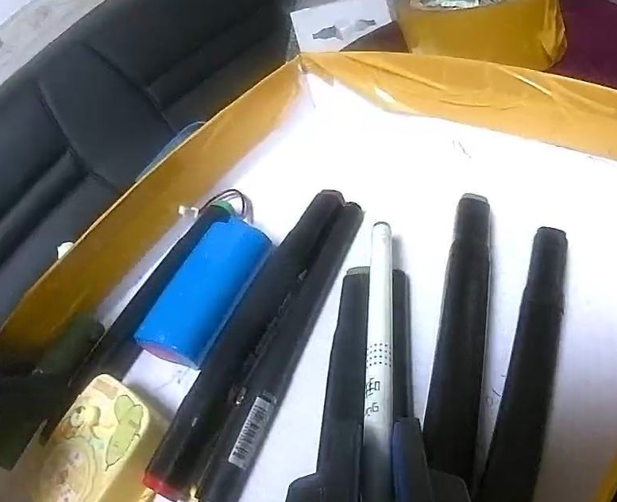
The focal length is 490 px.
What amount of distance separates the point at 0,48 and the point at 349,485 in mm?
1306

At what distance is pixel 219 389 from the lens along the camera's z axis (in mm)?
160

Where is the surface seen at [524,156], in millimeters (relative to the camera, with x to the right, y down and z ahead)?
(93, -43, 197)

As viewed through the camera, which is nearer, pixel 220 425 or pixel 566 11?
pixel 220 425

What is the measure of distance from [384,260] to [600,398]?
8.7 centimetres

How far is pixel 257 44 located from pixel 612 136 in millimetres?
1093

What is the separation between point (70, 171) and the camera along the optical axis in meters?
0.95

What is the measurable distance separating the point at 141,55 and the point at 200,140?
91.7cm

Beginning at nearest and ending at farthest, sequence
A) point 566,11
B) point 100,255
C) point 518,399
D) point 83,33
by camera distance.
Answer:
point 518,399 < point 100,255 < point 566,11 < point 83,33

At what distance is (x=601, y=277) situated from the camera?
14.8cm

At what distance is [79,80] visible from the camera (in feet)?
3.13

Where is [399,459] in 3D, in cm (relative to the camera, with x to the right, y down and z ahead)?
(1.9, 4.5, 9.8)

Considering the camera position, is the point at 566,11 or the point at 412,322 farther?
the point at 566,11

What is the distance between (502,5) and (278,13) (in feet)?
3.39

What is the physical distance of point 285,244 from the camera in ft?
0.65

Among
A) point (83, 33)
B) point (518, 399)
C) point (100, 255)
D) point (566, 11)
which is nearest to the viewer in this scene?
point (518, 399)

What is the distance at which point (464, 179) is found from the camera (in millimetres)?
200

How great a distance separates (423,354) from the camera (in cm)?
15.5

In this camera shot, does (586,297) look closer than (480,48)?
Yes

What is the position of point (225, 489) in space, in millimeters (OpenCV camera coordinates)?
(-28, 73, 138)

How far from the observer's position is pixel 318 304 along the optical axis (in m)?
0.18

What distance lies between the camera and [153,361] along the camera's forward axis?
0.642 feet

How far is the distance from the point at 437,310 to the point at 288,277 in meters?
0.06
